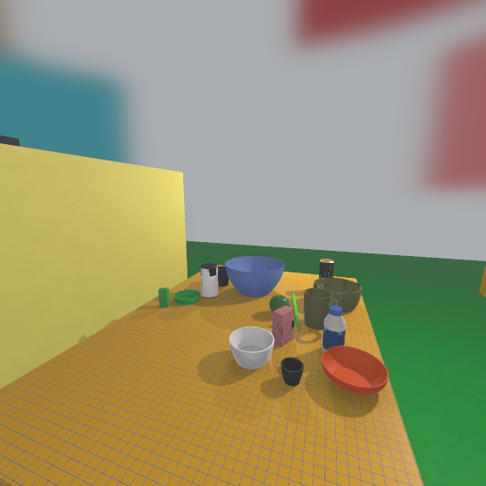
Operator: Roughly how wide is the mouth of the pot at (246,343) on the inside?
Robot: 10.0 centimetres
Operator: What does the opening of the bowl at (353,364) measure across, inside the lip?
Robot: 12.3 centimetres
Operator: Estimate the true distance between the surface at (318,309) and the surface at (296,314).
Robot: 9.4 centimetres
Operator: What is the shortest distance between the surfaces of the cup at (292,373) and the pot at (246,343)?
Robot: 3.3 centimetres
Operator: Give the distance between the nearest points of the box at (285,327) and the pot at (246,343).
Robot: 3.2 centimetres
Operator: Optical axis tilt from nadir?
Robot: 79 deg
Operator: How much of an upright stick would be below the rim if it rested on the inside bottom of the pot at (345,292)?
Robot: 7.0 centimetres
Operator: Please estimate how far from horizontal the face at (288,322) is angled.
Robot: 90 deg
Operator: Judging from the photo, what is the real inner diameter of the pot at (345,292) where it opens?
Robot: 15.0 centimetres
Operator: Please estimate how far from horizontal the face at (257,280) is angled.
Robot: 74 deg
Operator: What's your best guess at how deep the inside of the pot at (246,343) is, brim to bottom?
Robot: 4.4 centimetres
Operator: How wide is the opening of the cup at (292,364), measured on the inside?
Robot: 4.0 centimetres
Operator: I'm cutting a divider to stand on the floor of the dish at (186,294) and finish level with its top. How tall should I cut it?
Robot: 2.0 centimetres
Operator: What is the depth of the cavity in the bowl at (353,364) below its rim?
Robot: 3.3 centimetres
